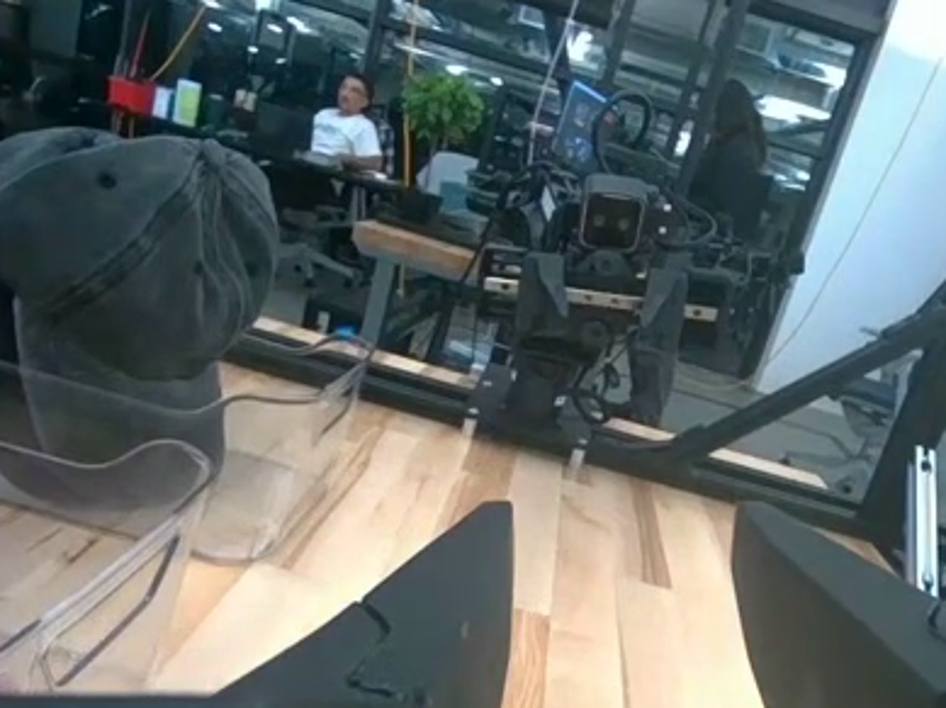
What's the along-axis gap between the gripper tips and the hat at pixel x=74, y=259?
28.9 cm.

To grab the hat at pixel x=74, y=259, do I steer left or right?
Left.

